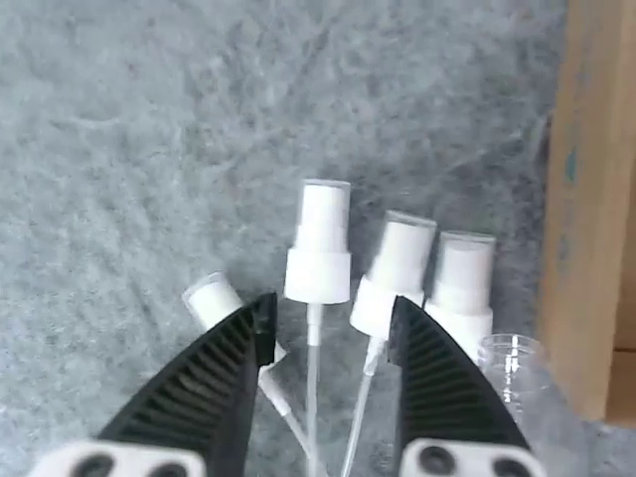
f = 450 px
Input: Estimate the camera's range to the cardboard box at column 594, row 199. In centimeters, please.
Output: Roughly 10.5 centimeters from the viewpoint.
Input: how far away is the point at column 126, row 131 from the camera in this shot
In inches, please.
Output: Somewhere near 7.1 inches.
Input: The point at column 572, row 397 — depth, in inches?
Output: It's roughly 4.5 inches from the lens.
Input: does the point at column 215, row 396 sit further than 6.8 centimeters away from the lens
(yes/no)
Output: yes
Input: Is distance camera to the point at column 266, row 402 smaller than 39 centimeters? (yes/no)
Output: yes
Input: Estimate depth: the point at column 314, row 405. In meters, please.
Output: Around 0.177 meters.
